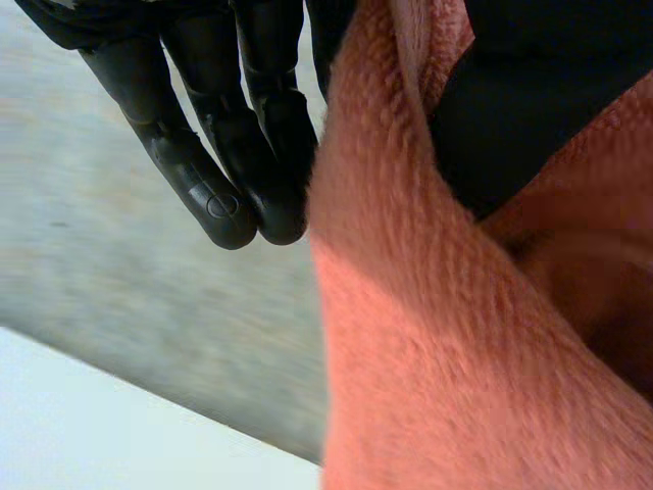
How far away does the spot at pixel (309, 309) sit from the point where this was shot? Around 43.0 centimetres.
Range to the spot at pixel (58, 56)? Its depth is about 39.6 centimetres.
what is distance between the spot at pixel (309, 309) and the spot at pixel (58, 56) 36.0 centimetres or so.
